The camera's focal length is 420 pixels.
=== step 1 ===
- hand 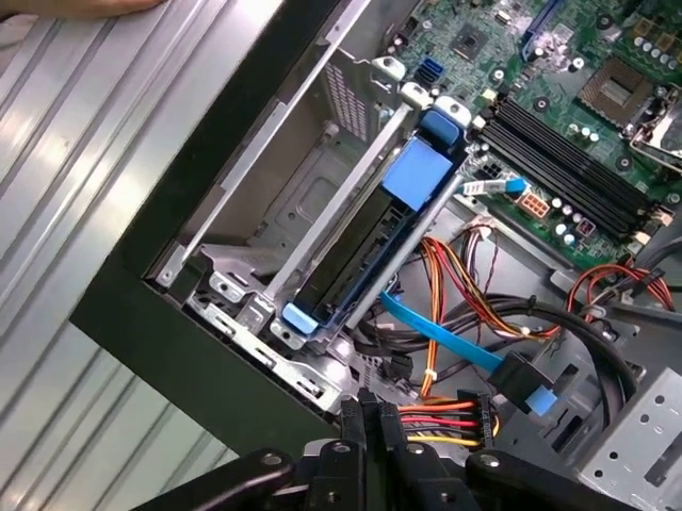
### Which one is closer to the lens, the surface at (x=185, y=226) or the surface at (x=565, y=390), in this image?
Closer: the surface at (x=185, y=226)

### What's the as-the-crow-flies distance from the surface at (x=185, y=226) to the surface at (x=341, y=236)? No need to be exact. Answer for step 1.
That's roughly 7 cm.

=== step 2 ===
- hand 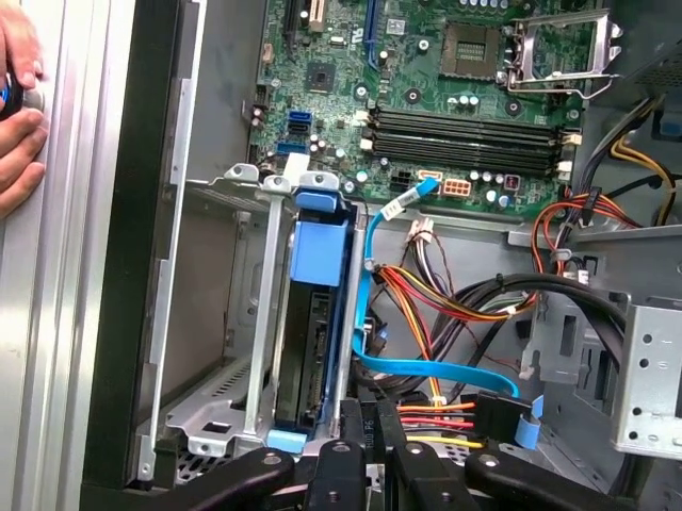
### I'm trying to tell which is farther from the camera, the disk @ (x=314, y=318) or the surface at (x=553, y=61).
Farther: the surface at (x=553, y=61)

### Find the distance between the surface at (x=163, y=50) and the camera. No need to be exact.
Around 17 cm.

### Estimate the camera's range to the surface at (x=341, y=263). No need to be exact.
The camera is 18 cm from the surface at (x=341, y=263).

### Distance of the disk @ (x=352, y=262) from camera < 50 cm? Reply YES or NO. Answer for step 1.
YES

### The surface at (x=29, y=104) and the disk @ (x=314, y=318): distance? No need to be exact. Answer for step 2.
approx 33 cm

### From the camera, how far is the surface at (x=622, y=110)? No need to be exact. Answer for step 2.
Somewhere near 31 cm.

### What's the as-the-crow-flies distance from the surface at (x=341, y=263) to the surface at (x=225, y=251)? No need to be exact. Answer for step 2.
About 16 cm apart.

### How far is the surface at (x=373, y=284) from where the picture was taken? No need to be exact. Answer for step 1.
Depth: 20 cm.

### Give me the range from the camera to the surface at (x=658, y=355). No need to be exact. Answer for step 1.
The depth is 23 cm.

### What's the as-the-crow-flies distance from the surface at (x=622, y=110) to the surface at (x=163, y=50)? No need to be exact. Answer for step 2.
32 cm

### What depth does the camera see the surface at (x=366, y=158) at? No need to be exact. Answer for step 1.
The depth is 19 cm.

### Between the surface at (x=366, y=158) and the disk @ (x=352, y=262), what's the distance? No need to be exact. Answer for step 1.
~5 cm

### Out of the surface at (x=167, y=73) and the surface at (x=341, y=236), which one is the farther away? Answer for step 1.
The surface at (x=167, y=73) is the farther one.

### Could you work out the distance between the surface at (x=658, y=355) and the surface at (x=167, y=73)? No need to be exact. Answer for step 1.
I get 40 cm.

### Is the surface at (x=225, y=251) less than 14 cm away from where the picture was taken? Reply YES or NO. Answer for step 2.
NO

